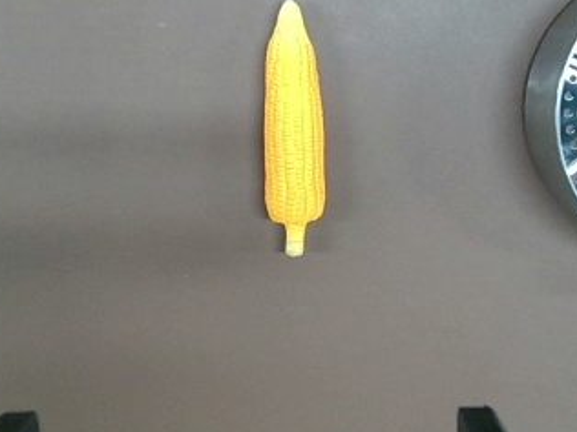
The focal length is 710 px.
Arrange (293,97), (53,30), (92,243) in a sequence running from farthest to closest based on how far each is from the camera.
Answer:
(92,243), (53,30), (293,97)

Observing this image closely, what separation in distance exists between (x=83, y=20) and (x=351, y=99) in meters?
0.232

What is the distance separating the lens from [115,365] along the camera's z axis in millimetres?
647

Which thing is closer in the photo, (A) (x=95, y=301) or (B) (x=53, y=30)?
(B) (x=53, y=30)

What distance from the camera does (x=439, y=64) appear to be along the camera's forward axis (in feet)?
1.883

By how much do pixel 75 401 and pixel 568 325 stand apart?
44.6 centimetres

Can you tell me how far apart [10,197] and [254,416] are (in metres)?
0.291

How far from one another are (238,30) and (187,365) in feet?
0.982

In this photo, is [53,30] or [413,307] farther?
[413,307]

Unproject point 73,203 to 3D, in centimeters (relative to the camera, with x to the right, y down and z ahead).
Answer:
(-18.5, -1.2, 61.3)

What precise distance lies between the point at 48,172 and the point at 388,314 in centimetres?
31.9

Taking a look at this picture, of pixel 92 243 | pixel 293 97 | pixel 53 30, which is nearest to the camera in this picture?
pixel 293 97

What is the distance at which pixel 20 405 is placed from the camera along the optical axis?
659 mm

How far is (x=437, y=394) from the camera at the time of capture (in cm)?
64.3

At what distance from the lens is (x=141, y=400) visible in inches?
25.74

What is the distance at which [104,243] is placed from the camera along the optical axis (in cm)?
62.0

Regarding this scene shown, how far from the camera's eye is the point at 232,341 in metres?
0.638

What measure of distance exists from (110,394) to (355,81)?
0.356 m

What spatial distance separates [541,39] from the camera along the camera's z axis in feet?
1.856

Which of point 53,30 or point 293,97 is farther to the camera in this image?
point 53,30

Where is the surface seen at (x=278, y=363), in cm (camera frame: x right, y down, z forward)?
(-0.9, 13.1, 64.1)

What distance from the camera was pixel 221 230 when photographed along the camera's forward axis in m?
0.614

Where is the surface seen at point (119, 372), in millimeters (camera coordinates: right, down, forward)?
(-152, 140, 648)
